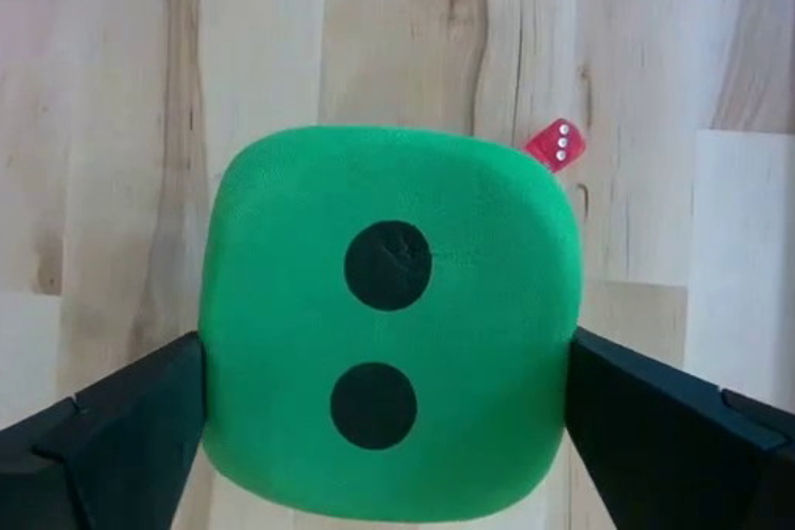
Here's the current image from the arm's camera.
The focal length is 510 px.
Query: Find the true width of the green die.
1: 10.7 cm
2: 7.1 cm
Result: 2
